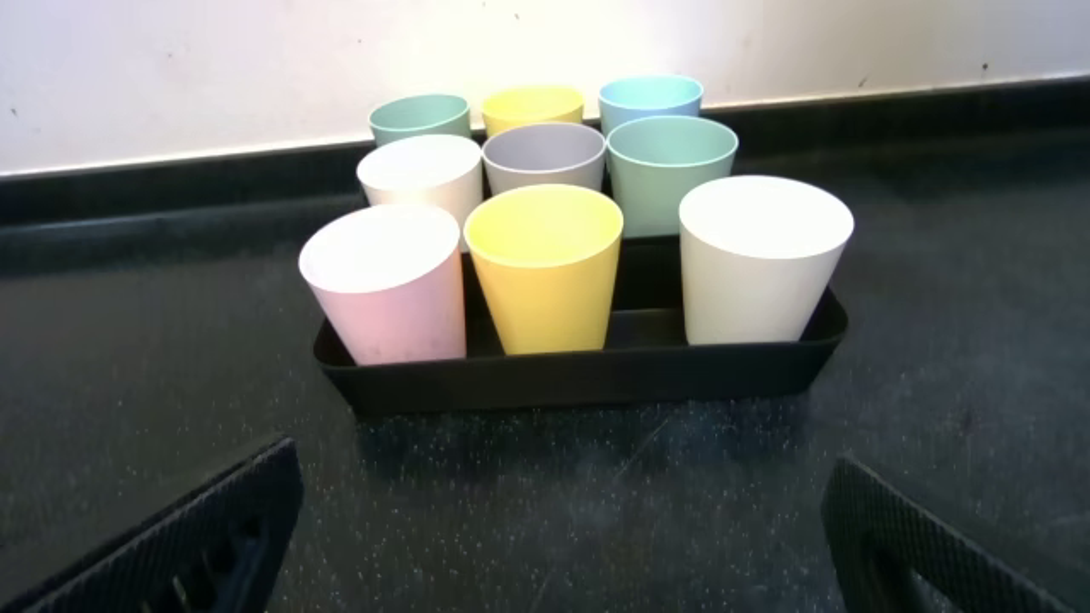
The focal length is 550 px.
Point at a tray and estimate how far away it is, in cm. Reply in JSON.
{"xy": [649, 368], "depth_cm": 26.7}
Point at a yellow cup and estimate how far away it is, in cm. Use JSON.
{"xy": [542, 230], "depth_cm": 29.4}
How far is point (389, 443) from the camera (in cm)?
27.9
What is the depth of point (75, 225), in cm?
48.0
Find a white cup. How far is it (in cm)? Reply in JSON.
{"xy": [767, 227], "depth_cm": 27.4}
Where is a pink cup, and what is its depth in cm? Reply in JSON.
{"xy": [380, 261], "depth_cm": 27.8}
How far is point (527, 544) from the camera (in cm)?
23.1
